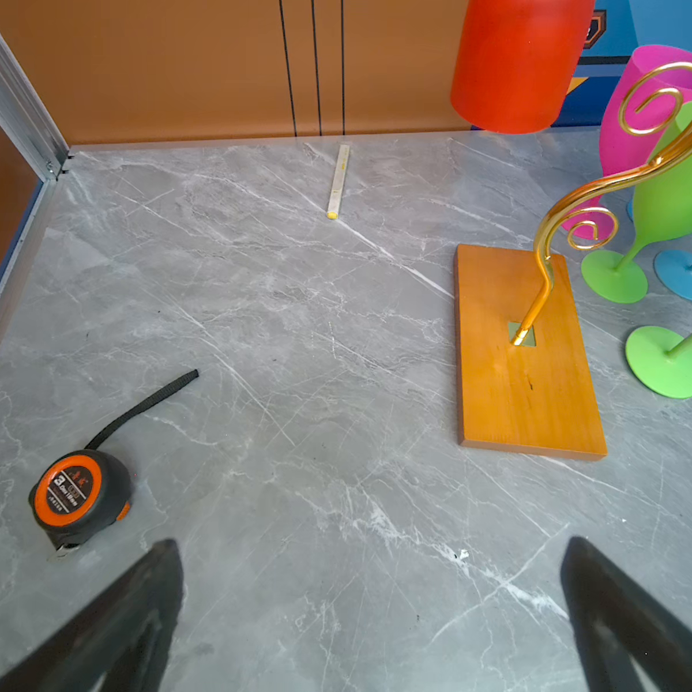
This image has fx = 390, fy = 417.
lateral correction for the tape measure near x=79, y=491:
Left.
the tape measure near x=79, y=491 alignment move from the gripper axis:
20.6 centimeters left; 12.5 centimeters down.
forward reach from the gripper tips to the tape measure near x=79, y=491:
14.2 centimeters.
